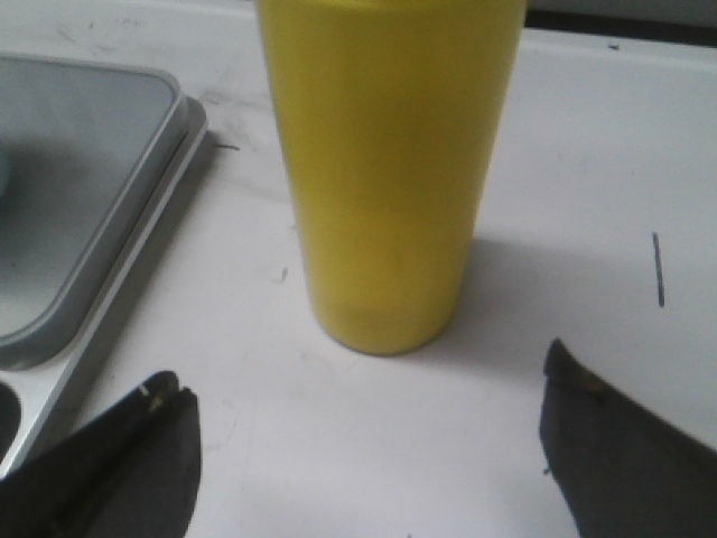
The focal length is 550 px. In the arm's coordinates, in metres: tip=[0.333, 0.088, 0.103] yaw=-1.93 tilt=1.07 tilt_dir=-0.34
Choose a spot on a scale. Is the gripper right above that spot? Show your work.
Scale: at (101, 140)
Spot straight below the gripper: (377, 522)
Gap right in the image: about -0.113 m
Gap up in the image: about 0.140 m
Image right, in the arm's axes = (cos(yaw), sin(yaw)) = (cos(-1.93), sin(-1.93)) = (-0.352, -0.936)
Image up, in the arm's axes = (-sin(yaw), cos(yaw)) = (0.936, -0.352)
Move = gap right * image right + gap up * image up = -0.113 * (-0.352, -0.936) + 0.140 * (0.936, -0.352) = (0.171, 0.056) m
Goal = tip + move = (0.333, 0.088) + (0.171, 0.056) = (0.504, 0.144) m
Distance to move = sqrt(0.171^2 + 0.056^2) = 0.180 m
Lined up (within 0.02 m)? 0.180 >= 0.02, so no
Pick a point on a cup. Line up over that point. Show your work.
Cup: at (389, 86)
Spot straight below the gripper: (377, 522)
Gap right in the image: about 0.007 m
Gap up in the image: about 0.050 m
Image right, in the arm's axes = (cos(yaw), sin(yaw)) = (cos(-1.93), sin(-1.93)) = (-0.352, -0.936)
Image up, in the arm's axes = (-sin(yaw), cos(yaw)) = (0.936, -0.352)
Move = gap right * image right + gap up * image up = 0.007 * (-0.352, -0.936) + 0.050 * (0.936, -0.352) = (0.044, -0.024) m
Goal = tip + move = (0.333, 0.088) + (0.044, -0.024) = (0.377, 0.064) m
Distance to move = sqrt(0.044^2 + (-0.024)^2) = 0.050 m
Lined up already (within 0.02 m)? 0.050 >= 0.02, so no
